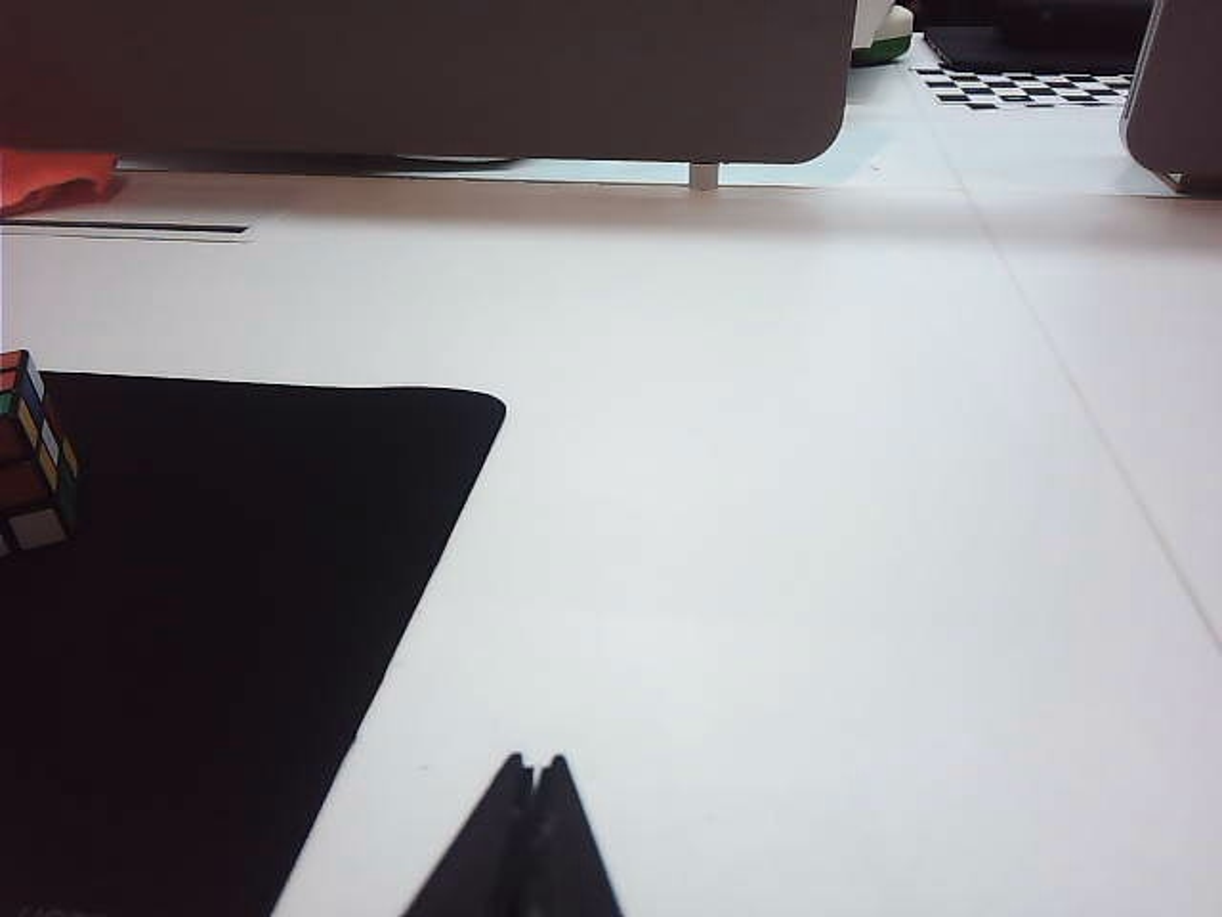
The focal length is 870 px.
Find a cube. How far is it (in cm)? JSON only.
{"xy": [41, 469], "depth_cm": 31.8}
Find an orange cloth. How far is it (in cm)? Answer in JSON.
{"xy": [41, 176], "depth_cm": 67.1}
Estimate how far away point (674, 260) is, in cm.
57.0
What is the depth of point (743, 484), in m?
0.366
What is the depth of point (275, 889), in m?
0.221
